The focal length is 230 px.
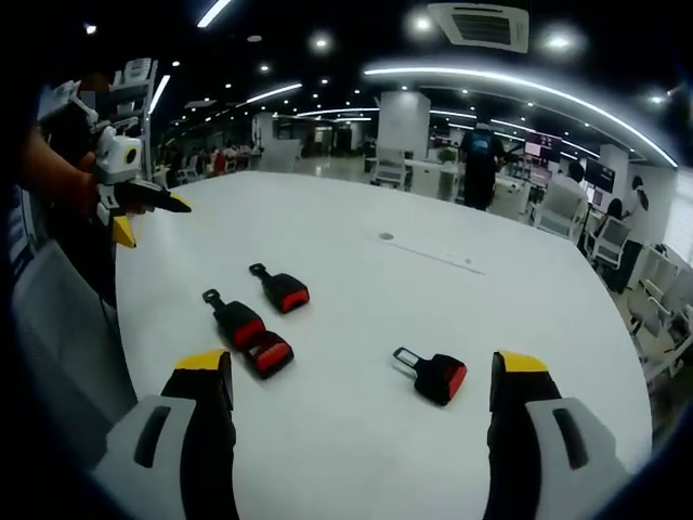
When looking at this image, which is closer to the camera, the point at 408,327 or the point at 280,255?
the point at 408,327

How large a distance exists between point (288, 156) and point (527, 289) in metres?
1.542

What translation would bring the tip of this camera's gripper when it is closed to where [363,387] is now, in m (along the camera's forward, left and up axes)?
(0.106, -0.008, -0.089)

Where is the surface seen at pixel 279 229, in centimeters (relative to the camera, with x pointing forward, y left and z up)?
(64.1, 21.2, 7.9)

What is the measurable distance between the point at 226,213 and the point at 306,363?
70.2cm

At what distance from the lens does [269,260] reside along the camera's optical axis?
0.479m

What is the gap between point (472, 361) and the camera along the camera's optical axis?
26.3 cm

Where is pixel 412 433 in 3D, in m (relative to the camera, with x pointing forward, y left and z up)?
(0.176, -0.061, -0.182)

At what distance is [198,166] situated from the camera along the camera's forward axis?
11.177ft

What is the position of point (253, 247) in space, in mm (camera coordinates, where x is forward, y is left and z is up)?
(528, 244, 22)

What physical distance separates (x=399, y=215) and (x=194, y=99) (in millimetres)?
6011

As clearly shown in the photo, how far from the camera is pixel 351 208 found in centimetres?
83.8

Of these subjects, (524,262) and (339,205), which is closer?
(524,262)

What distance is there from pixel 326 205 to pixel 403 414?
773 mm

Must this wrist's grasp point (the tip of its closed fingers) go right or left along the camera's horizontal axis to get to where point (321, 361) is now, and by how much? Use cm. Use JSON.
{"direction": "left", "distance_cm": 4.4}

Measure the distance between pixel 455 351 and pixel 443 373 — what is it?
84mm

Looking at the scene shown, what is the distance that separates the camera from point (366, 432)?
0.179 meters

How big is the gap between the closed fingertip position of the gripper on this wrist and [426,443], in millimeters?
151

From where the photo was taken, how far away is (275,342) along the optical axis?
24.3 centimetres

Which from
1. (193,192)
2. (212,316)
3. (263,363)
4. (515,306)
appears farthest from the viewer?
(193,192)

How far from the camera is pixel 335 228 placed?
0.670 metres

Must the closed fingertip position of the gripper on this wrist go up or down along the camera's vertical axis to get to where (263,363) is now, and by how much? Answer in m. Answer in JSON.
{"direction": "down", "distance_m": 0.057}

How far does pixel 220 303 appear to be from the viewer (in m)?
0.326

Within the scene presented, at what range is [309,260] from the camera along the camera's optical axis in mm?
490

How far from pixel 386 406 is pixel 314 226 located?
1.780 ft

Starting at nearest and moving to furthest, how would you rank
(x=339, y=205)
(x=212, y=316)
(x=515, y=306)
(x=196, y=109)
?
1. (x=212, y=316)
2. (x=515, y=306)
3. (x=339, y=205)
4. (x=196, y=109)

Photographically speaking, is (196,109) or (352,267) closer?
(352,267)
